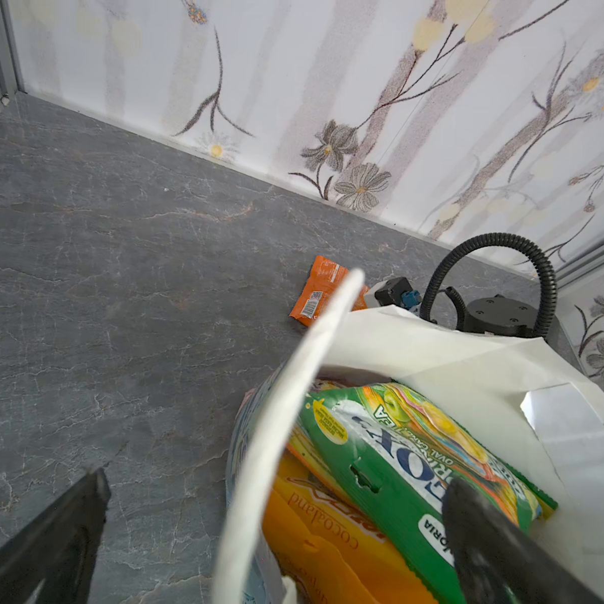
Someone directly behind the camera, looking where it looks, wants to face the green packet @ 395,449. Should they turn right or left?

Right.

If I draw an arrow from the green packet @ 395,449 to the gripper, does it point right or left?

Left.

If the camera fired its flash, would the green packet @ 395,449 catch more of that light than the orange packet @ 328,273?

Yes.

Taking leftward in the camera view as positive, is the sideways position of the orange packet @ 328,273 minus that of the gripper negative or positive?

Negative.

